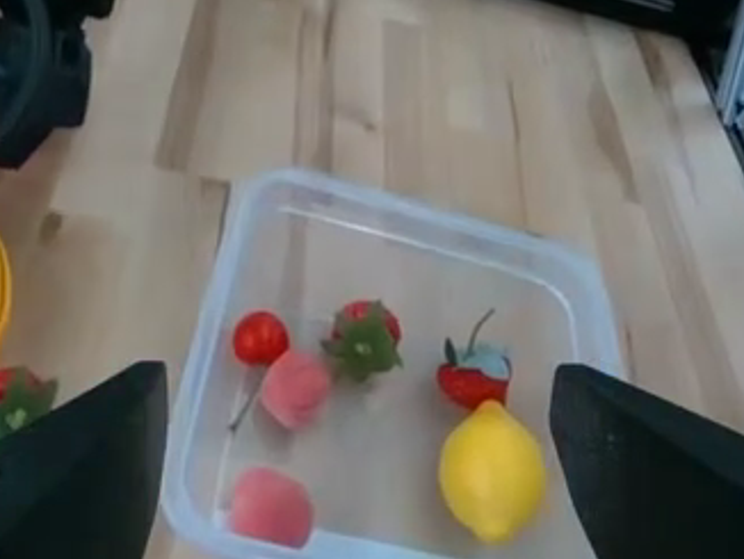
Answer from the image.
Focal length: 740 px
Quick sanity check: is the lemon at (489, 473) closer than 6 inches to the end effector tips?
No
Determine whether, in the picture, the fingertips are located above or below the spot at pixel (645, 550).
Above
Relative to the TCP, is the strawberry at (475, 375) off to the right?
Yes
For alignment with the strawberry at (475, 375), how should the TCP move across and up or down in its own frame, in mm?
Right by 69 millimetres / down by 103 millimetres
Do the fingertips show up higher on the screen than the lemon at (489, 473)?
Yes
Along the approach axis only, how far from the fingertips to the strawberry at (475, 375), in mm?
Approximately 197 millimetres
